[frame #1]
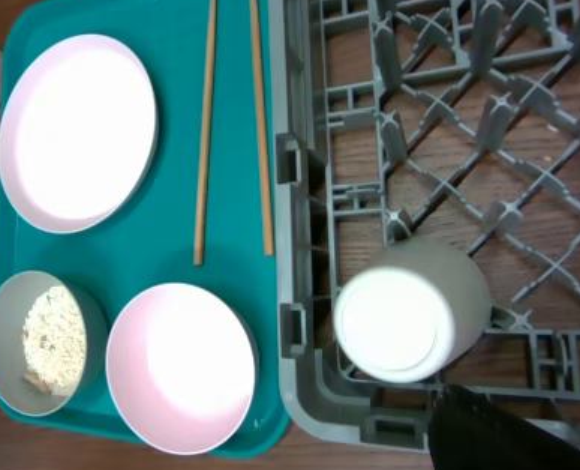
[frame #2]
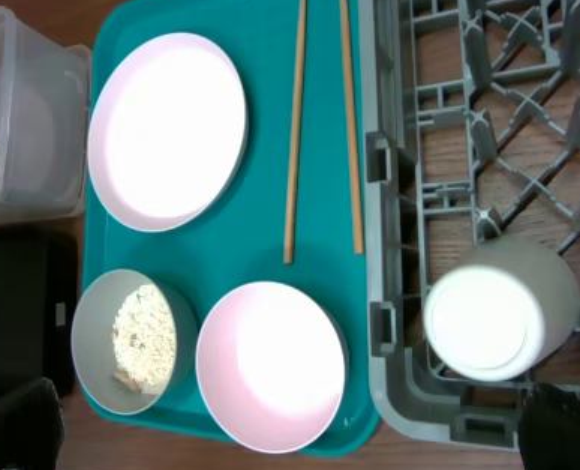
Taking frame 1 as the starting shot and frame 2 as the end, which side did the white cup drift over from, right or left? left
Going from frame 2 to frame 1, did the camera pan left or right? right
